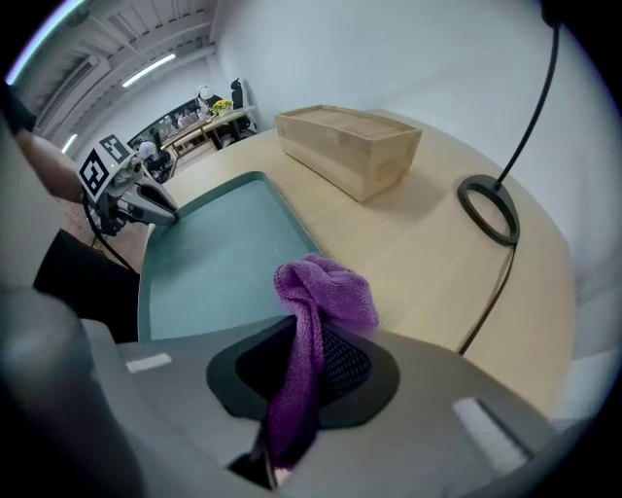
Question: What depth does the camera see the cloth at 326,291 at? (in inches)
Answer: approximately 3.9 in

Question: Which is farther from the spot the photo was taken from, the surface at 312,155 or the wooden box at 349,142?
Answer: the surface at 312,155

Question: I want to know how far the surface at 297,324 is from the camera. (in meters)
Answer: approximately 0.093 m

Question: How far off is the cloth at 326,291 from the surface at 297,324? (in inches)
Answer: approximately 1.2 in

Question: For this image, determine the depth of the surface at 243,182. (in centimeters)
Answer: approximately 23.3 cm

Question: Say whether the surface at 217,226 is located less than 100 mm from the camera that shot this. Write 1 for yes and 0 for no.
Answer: 0

